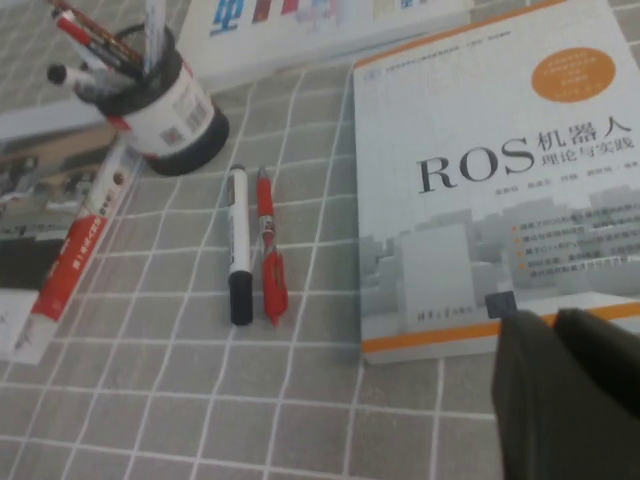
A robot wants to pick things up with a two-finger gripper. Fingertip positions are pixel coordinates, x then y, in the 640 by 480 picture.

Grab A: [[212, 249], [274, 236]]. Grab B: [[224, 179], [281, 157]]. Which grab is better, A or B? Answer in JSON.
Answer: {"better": "A", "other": "slips"}

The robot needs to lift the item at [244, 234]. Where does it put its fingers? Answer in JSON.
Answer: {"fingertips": [[221, 249], [265, 236]]}

